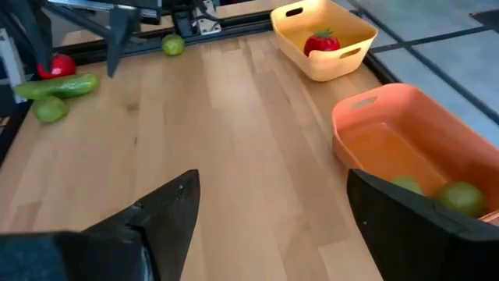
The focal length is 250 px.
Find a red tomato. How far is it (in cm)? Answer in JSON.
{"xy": [321, 42], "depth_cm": 49.1}
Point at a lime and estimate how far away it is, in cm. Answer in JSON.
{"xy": [51, 108], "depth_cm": 47.7}
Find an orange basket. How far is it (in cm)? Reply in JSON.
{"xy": [306, 16], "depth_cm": 59.9}
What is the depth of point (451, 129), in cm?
33.1
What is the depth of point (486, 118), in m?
1.588
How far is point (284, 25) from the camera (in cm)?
58.9
